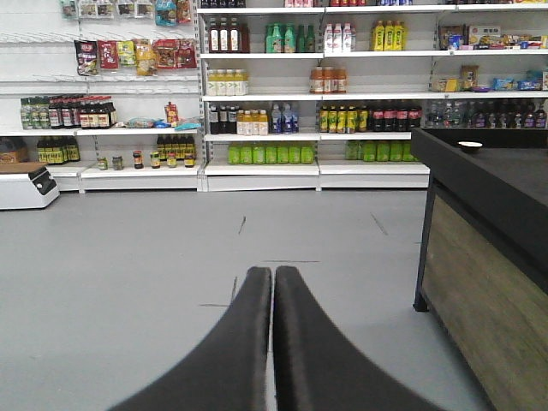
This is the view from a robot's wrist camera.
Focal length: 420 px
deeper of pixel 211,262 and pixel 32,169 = pixel 32,169
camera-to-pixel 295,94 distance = 3.24 m
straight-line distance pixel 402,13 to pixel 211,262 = 2.36 m
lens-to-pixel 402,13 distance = 3.19 m
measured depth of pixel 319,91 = 3.24 m
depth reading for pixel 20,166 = 3.05 m
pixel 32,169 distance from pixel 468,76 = 3.26 m
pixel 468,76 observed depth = 3.26 m
